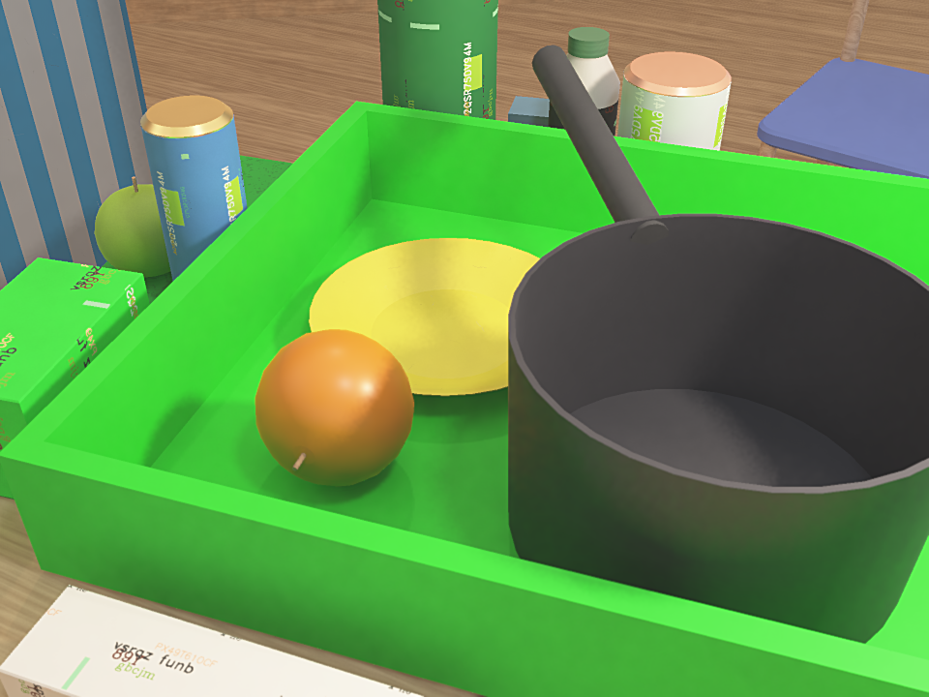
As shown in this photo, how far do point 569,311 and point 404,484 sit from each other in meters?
0.12

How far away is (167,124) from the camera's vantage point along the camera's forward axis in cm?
56.9

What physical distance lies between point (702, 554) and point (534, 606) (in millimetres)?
67

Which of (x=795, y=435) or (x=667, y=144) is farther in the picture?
(x=667, y=144)

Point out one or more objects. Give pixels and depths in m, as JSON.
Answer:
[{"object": "pot", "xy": [717, 398], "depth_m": 0.569}]

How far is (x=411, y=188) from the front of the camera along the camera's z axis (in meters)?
0.75

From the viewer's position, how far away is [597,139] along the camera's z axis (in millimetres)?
555

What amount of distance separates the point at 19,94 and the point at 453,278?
0.51m

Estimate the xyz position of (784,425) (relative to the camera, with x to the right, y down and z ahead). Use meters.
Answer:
(0.175, 0.042, 0.550)

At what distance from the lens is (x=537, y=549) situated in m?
0.45

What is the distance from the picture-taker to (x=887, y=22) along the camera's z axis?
3477mm

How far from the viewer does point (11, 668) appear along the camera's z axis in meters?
0.40

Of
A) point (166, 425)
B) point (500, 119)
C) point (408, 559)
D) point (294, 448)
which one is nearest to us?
point (408, 559)

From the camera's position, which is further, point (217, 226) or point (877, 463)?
point (217, 226)

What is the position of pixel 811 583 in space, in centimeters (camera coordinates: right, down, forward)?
(13.4, 9.0, 38.7)

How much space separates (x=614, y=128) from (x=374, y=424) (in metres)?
0.39

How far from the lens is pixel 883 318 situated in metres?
0.49

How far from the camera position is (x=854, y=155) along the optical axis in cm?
164.2
